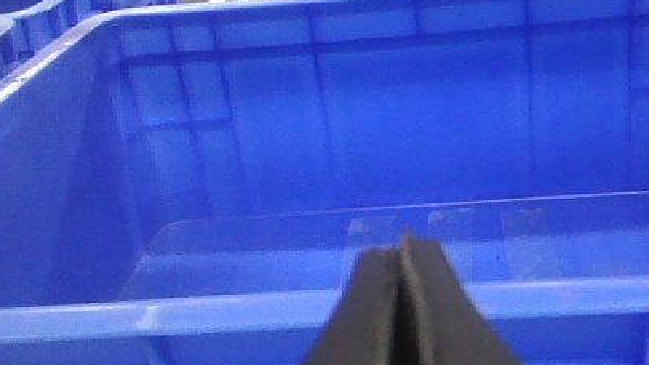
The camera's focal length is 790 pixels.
How far is the empty blue box near (440, 66) displaced sideways from the gripper fingers in metres? A rough figure will do. Reply in plain English. 0.03 m right or so.
How far should I advance the hand so its fingertips are level with the empty blue box near (440, 66) in metres? A rough figure will do. Reply in plain English. Around 0.39 m to go.
